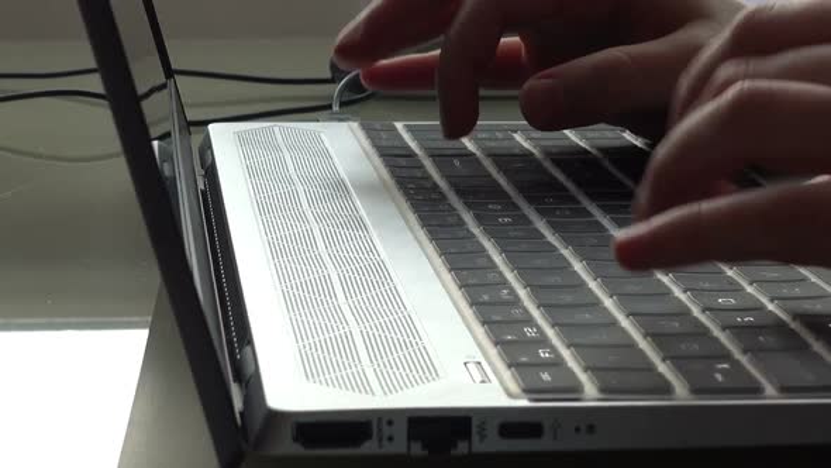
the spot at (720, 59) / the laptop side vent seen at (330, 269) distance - 4.8 inches
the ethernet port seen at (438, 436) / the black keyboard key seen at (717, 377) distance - 2.4 inches
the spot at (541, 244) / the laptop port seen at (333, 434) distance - 5.0 inches
